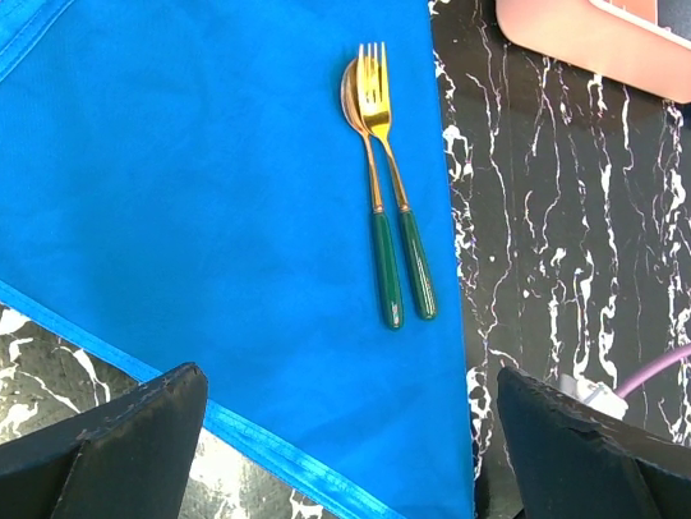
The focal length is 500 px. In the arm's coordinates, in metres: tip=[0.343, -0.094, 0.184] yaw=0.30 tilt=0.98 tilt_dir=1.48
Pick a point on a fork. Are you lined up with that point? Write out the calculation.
Fork: pixel (372, 67)
Going straight down, the gripper lands at: (215, 344)
Error right in the picture: about 0.097 m
Error up in the picture: about 0.185 m
Picture right, in the arm's axes = (cos(yaw), sin(yaw)) = (cos(0.30), sin(0.30)) = (0.955, 0.296)
Picture up, in the arm's axes = (-sin(yaw), cos(yaw)) = (-0.296, 0.955)
Move = error right * picture right + error up * picture up = 0.097 * (0.955, 0.296) + 0.185 * (-0.296, 0.955) = (0.038, 0.205) m
Goal = tip + move = (0.343, -0.094) + (0.038, 0.205) = (0.381, 0.111) m
Distance to move = sqrt(0.038^2 + 0.205^2) = 0.208 m
Lined up (within 0.02 m)? 0.208 >= 0.02, so no
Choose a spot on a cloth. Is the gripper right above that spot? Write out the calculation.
Cloth: pixel (159, 179)
Going straight down, the gripper lands at: (215, 344)
Error right in the picture: about -0.034 m
Error up in the picture: about 0.094 m
Picture right, in the arm's axes = (cos(yaw), sin(yaw)) = (cos(0.30), sin(0.30)) = (0.955, 0.296)
Picture up, in the arm's axes = (-sin(yaw), cos(yaw)) = (-0.296, 0.955)
Move = error right * picture right + error up * picture up = -0.034 * (0.955, 0.296) + 0.094 * (-0.296, 0.955) = (-0.060, 0.080) m
Goal = tip + move = (0.343, -0.094) + (-0.060, 0.080) = (0.283, -0.014) m
Distance to move = sqrt((-0.060)^2 + 0.080^2) = 0.100 m
Lined up (within 0.02 m)? 0.100 >= 0.02, so no
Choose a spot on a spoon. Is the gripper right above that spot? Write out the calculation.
Spoon: pixel (382, 242)
Going straight down, the gripper lands at: (215, 344)
Error right in the picture: about 0.113 m
Error up in the picture: about 0.070 m
Picture right, in the arm's axes = (cos(yaw), sin(yaw)) = (cos(0.30), sin(0.30)) = (0.955, 0.296)
Picture up, in the arm's axes = (-sin(yaw), cos(yaw)) = (-0.296, 0.955)
Move = error right * picture right + error up * picture up = 0.113 * (0.955, 0.296) + 0.070 * (-0.296, 0.955) = (0.087, 0.100) m
Goal = tip + move = (0.343, -0.094) + (0.087, 0.100) = (0.430, 0.006) m
Distance to move = sqrt(0.087^2 + 0.100^2) = 0.133 m
Lined up (within 0.02 m)? 0.133 >= 0.02, so no
